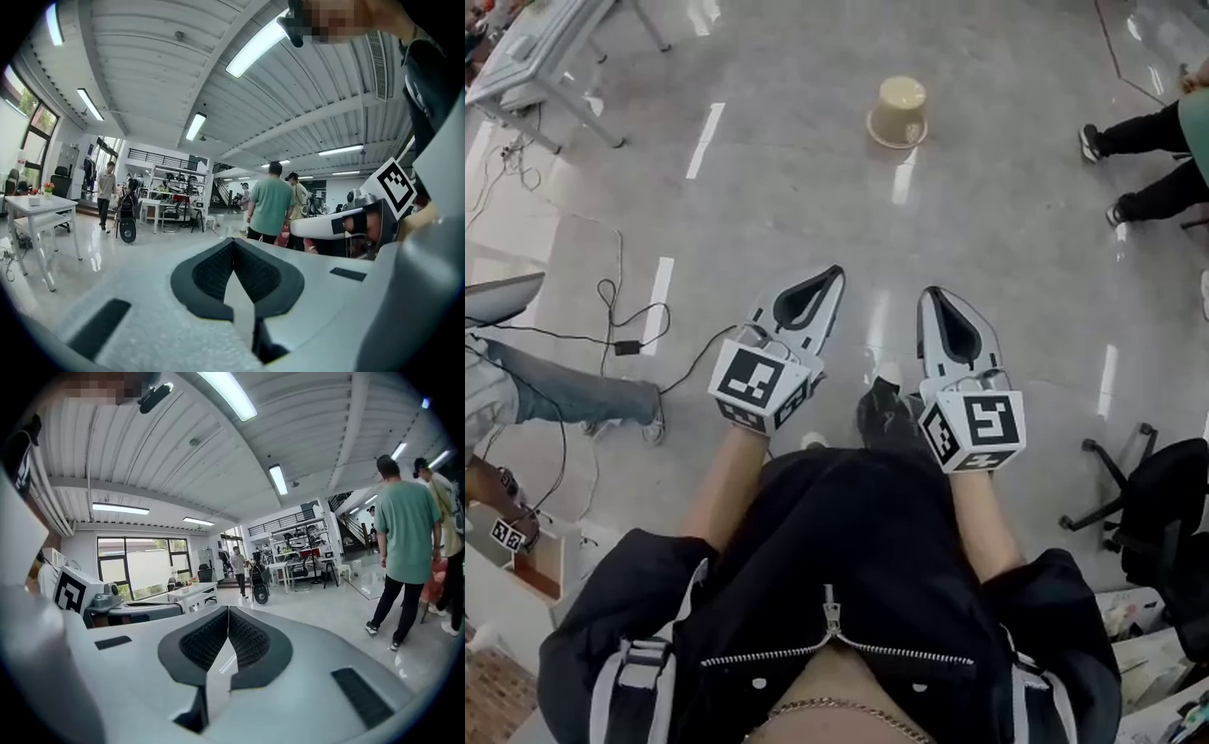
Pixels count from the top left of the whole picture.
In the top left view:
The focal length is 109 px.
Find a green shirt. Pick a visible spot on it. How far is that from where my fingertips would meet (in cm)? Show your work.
Where the fingertips would meet: pixel (239, 234), depth ≈ 11.0 cm
Green shirt: pixel (270, 203), depth ≈ 133.7 cm
Forward = object depth − fingertip depth = 133.7 − 11.0 = 122.7 cm
Right of the fingertips ≈ 48.4 cm
Down from the fingertips ≈ 20.2 cm
Distance = √(forward² + right² + down²) = √(122.7² + 48.4² + 20.2²) = 133.4 cm
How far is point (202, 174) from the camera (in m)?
3.965
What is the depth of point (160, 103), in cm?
181.8
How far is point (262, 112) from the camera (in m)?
2.025
